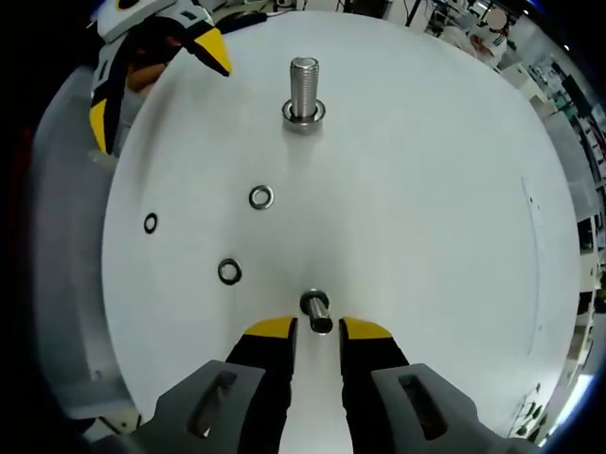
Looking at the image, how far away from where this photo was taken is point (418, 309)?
0.14 metres

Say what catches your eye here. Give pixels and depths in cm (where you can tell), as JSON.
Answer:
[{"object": "small bolt", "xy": [317, 311]}, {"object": "washer", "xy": [304, 113], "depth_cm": 14.1}]

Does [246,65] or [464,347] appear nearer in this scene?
[464,347]

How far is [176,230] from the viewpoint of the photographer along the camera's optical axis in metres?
0.14

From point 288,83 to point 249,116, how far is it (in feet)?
0.20

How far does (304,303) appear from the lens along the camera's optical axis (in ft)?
0.44

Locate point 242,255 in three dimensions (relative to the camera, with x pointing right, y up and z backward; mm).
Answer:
(-48, -17, -139)

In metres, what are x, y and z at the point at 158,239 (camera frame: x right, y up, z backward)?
(-0.131, -0.007, -0.138)

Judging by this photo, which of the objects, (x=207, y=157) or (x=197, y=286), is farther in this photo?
(x=207, y=157)

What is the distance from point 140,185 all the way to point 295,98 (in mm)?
172

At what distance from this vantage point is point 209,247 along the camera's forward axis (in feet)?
0.46

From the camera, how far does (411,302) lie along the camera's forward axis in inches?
5.35

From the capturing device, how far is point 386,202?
15.0 cm

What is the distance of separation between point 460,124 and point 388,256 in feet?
0.69

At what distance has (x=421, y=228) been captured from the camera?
0.15m

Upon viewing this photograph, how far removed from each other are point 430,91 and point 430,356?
1.020 ft

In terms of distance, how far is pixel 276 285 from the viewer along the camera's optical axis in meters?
0.14
